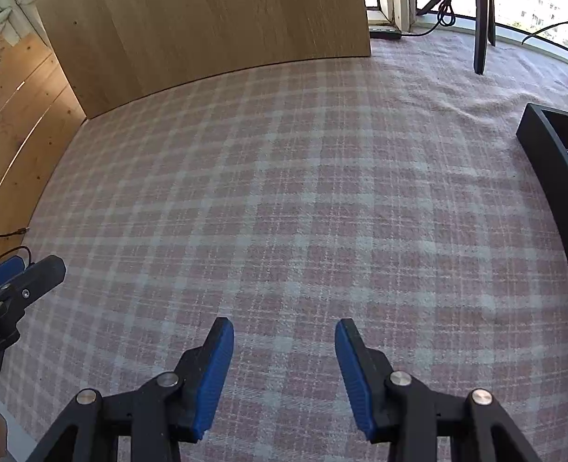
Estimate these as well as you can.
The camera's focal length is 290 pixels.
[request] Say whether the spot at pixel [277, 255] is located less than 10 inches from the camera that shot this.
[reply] Yes
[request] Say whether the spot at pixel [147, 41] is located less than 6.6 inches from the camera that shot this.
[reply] No
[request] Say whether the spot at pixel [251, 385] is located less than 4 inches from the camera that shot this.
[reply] No
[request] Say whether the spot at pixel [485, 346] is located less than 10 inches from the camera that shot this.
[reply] Yes
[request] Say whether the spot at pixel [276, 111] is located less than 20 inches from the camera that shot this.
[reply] Yes
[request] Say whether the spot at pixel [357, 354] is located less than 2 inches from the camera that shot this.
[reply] No
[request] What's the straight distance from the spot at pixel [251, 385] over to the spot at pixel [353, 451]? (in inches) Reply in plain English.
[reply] Just about 3.3 inches.
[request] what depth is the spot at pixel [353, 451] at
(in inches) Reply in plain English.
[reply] 5.5 inches or so.
